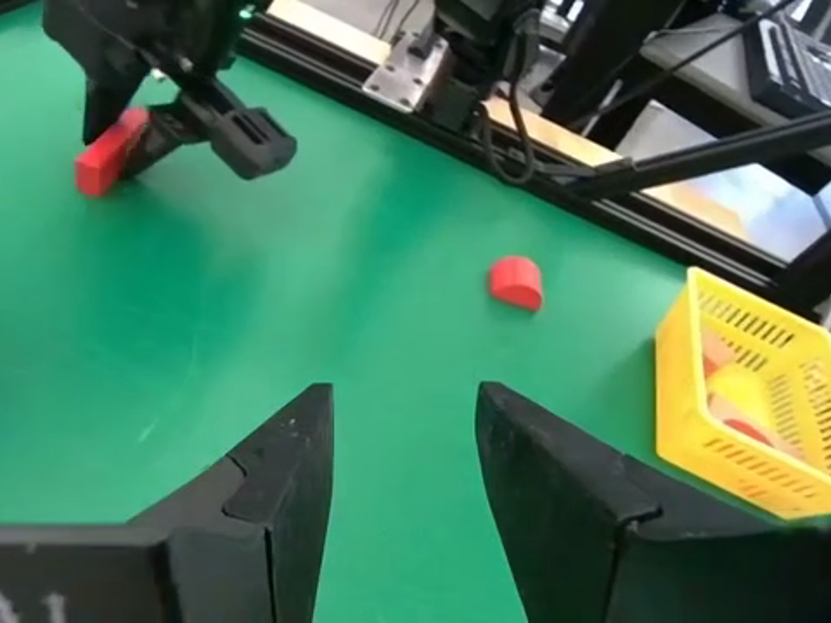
* **fingertip distance (the red half-round block at pixel (515, 270)):** 32 cm.
